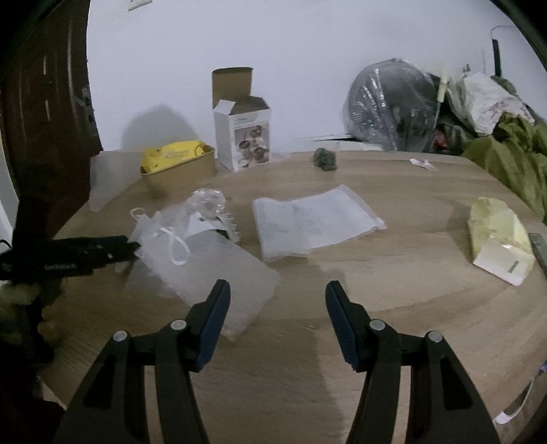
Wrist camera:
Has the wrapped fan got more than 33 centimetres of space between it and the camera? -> yes
